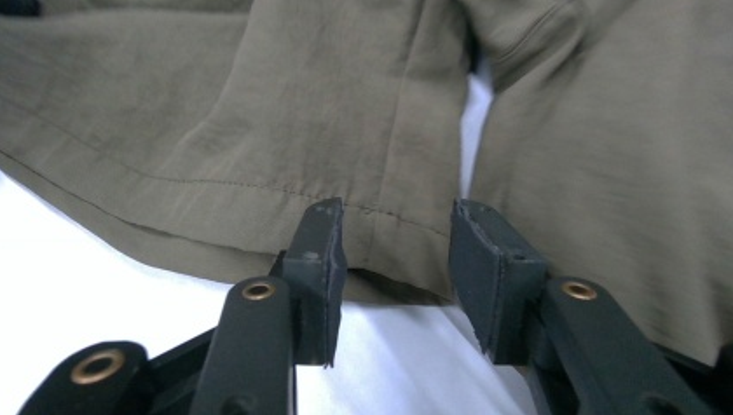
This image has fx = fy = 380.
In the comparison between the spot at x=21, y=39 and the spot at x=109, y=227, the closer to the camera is the spot at x=109, y=227.
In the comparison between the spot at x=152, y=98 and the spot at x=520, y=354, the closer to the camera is the spot at x=520, y=354.
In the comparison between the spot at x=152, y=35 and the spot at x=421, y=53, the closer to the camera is the spot at x=421, y=53.
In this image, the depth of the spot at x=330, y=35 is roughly 5.6 inches.
